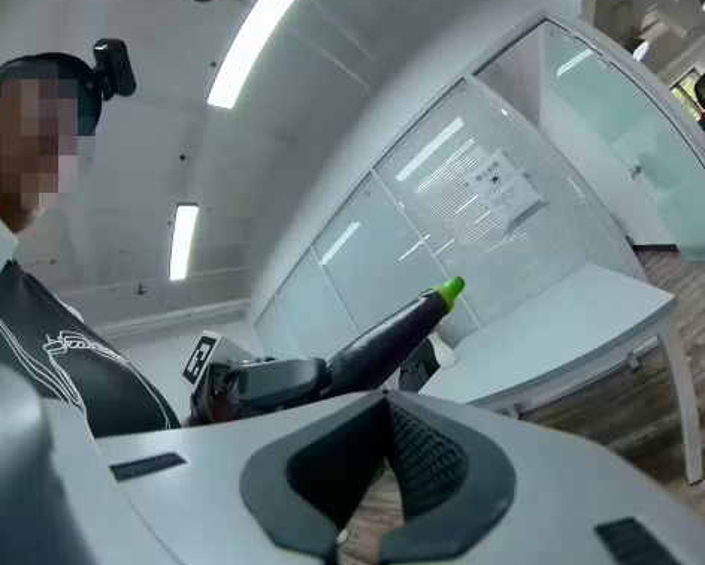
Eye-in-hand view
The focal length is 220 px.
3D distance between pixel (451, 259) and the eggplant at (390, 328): 1.61 meters
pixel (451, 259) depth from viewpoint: 1.60 meters
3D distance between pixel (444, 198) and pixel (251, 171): 2.55 meters
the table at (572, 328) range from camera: 0.52 meters
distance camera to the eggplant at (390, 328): 0.18 meters
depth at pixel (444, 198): 1.57 meters
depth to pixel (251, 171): 2.82 meters
